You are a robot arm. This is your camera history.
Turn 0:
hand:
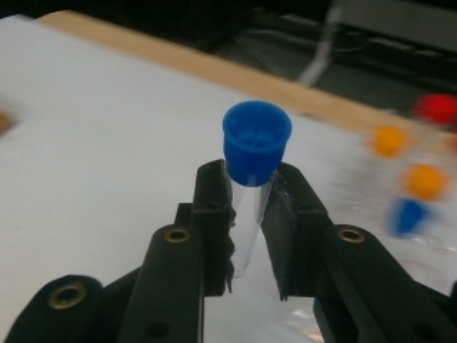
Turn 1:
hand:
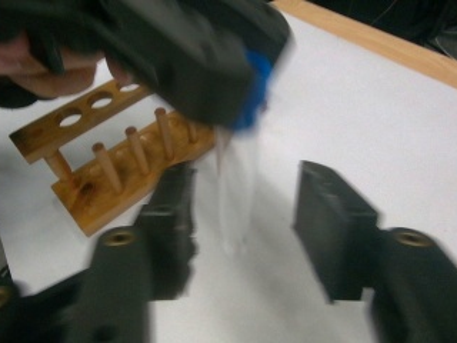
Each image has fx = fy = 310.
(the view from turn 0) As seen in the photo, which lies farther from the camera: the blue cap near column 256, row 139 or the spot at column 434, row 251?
The spot at column 434, row 251.
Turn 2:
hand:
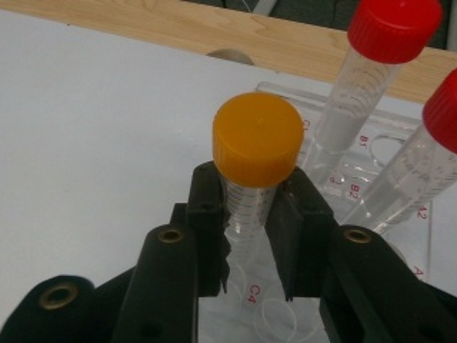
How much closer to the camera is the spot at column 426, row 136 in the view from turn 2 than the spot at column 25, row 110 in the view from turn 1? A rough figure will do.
12 inches.
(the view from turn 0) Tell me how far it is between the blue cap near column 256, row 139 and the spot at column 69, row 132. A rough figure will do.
13 inches.
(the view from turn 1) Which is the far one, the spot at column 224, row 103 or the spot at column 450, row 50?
The spot at column 450, row 50.
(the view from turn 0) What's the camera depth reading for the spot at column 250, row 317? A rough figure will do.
9 inches.
